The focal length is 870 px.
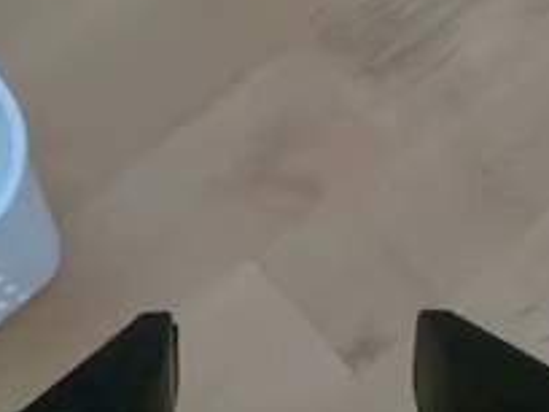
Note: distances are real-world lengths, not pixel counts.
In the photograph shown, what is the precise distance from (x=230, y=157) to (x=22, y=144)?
0.100 m

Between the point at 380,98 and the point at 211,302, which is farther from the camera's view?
the point at 380,98

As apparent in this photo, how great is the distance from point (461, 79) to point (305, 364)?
4.10 inches

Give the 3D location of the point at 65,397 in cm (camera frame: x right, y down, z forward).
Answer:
(-1.9, 1.8, 7.9)

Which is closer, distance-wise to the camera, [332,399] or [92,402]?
[92,402]

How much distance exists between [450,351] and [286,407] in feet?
0.534

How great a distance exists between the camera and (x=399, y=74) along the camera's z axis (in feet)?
0.928

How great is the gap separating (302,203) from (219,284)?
0.117ft

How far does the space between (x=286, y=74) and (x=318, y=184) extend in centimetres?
3.9

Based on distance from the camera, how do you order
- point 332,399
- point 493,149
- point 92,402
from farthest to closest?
point 493,149 → point 332,399 → point 92,402

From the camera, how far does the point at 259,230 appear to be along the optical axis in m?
0.266

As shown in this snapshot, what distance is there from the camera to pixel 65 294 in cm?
25.9

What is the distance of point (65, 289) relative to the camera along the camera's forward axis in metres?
0.260

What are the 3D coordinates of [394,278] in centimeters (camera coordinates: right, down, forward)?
(3.5, 2.1, 26.3)

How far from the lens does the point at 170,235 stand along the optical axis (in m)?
0.265

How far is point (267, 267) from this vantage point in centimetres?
26.3

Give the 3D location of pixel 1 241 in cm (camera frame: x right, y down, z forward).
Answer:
(-6.1, 0.8, 18.9)

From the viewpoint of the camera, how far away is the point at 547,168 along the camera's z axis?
274 millimetres

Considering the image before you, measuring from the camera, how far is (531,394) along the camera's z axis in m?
0.083

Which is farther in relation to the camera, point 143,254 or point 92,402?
point 143,254

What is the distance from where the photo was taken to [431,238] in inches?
10.50

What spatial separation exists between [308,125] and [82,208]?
7.5 cm

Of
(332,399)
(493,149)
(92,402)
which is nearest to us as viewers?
(92,402)
